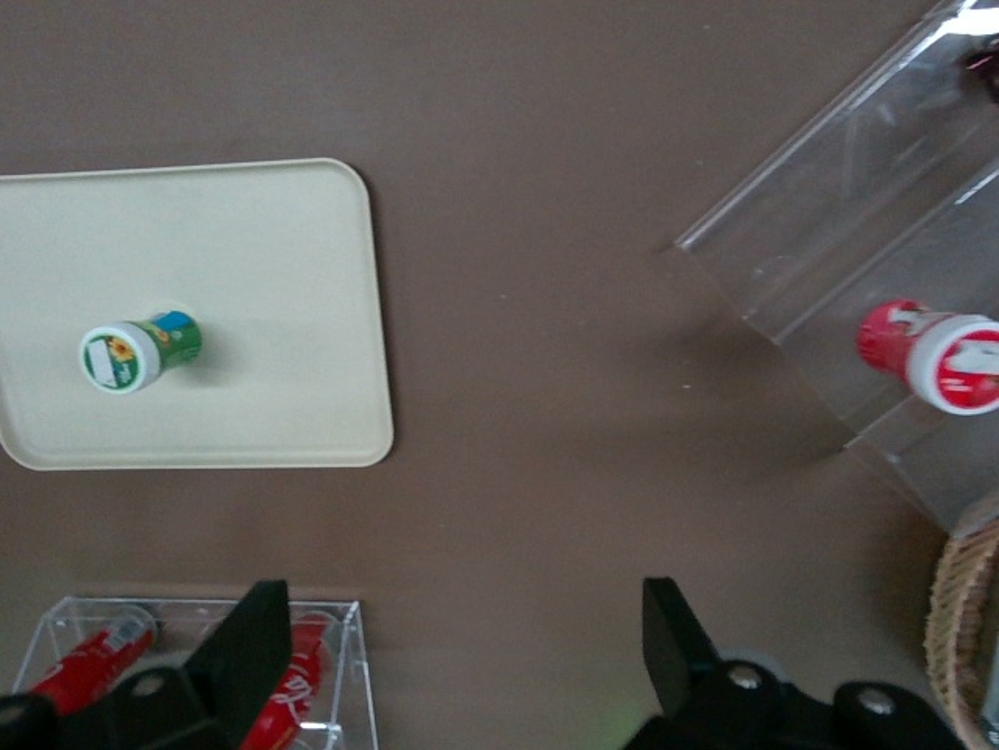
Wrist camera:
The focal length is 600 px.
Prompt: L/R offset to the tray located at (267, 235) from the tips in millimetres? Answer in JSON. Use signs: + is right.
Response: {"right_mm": -194}

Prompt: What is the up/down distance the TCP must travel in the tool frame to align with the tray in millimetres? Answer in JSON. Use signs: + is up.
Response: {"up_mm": 126}

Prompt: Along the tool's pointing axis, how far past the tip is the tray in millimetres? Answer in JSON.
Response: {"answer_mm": 368}

